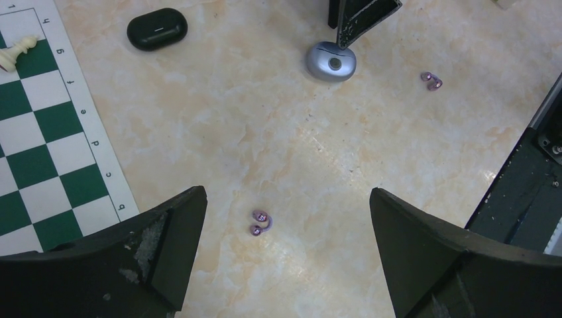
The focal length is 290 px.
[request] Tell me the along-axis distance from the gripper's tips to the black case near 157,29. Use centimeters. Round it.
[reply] That'd be 23 centimeters.
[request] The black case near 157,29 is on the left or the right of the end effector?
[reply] Left, I think.
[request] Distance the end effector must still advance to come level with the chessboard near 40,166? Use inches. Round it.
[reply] 4 inches ahead.
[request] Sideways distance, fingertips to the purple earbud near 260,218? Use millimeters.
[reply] Just about 29 millimeters to the left.
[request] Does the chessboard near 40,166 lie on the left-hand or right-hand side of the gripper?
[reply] The chessboard near 40,166? left.
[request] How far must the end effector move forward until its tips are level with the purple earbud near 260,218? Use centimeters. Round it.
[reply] About 8 centimeters along the axis.
